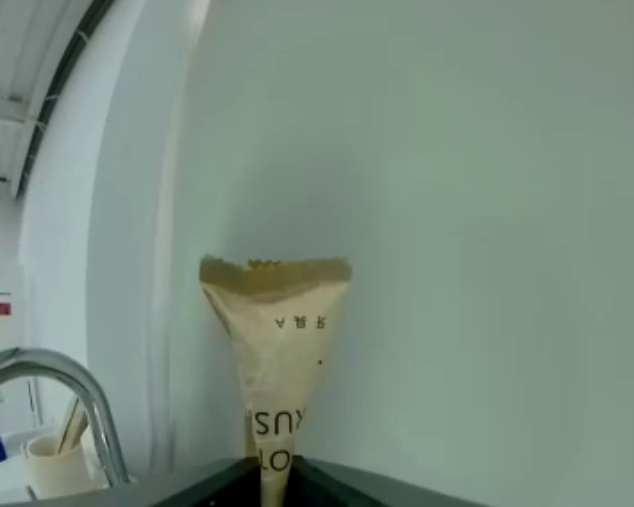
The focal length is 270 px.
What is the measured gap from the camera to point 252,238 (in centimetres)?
38.8

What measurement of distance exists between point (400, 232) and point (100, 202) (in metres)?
0.483

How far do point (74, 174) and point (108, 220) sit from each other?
10.21 inches

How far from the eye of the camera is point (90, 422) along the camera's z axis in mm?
151

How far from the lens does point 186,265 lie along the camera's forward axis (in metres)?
0.456

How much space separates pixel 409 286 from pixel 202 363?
0.339 meters

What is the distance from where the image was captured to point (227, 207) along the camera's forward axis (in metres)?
0.426

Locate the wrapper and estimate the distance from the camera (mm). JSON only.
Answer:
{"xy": [274, 350], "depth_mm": 80}

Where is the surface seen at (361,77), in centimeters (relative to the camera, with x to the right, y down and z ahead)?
(6.4, -23.8, 35.5)

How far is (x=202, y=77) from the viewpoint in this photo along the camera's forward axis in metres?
0.563

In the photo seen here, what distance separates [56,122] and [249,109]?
4.966 feet

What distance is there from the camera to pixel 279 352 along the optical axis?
0.080 meters

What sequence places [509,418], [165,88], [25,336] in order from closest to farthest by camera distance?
[509,418] < [165,88] < [25,336]

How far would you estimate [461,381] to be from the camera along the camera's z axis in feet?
0.755

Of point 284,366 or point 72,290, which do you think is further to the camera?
point 72,290

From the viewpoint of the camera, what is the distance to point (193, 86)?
0.573 metres

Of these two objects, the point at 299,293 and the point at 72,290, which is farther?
the point at 72,290

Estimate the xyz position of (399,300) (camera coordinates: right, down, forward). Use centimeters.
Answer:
(8.6, 4.7, 27.7)
